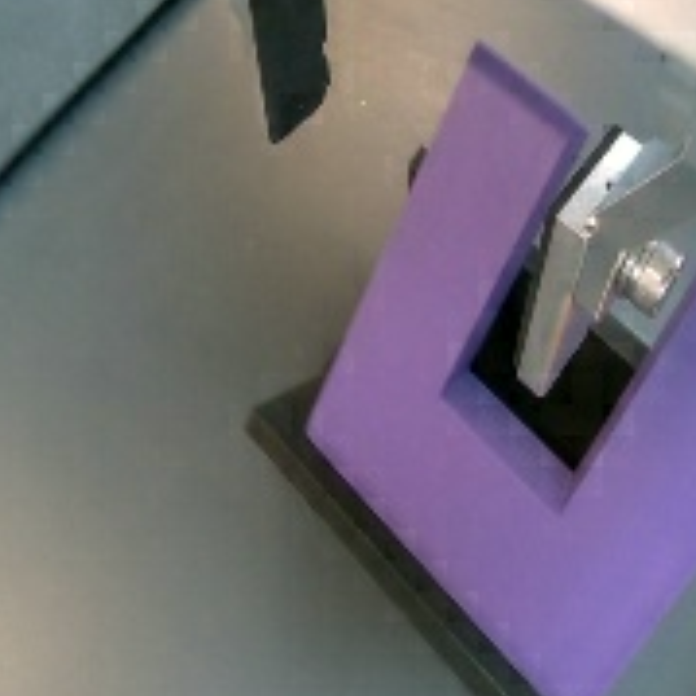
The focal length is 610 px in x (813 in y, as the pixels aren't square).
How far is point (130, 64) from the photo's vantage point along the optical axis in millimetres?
276

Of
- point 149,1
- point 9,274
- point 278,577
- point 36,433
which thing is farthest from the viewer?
point 149,1

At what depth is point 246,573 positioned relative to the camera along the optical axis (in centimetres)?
20.9

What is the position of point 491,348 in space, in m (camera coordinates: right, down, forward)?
(0.049, 0.000, 0.202)

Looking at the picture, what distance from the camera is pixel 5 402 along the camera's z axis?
0.233 meters

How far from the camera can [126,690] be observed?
0.201 m

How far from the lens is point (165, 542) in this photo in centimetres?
21.4

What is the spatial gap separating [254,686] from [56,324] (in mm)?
129

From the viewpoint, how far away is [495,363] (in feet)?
0.664

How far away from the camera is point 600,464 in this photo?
14.9 centimetres

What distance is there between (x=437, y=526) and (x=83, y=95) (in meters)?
0.213

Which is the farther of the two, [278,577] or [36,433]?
[36,433]

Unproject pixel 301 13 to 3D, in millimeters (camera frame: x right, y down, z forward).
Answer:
(-11, -59, 143)

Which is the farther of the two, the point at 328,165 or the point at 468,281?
the point at 328,165

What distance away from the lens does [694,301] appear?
0.135 meters

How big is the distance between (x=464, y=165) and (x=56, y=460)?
167mm

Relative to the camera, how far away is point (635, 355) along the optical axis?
17.2 cm

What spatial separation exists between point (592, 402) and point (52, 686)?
0.615 ft

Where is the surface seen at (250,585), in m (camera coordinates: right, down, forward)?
(-0.033, 0.061, 0.208)

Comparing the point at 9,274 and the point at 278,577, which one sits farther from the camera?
the point at 9,274

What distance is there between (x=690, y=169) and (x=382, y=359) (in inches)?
3.81

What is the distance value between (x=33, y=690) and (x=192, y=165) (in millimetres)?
157

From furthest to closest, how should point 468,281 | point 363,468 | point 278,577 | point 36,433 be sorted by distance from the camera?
point 36,433 > point 278,577 > point 363,468 > point 468,281
